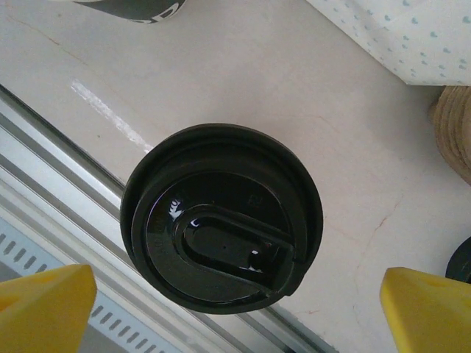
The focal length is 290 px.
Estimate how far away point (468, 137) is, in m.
0.153
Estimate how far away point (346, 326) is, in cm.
27.3
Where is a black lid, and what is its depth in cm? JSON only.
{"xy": [221, 209], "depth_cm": 11.0}
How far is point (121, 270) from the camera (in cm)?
26.4
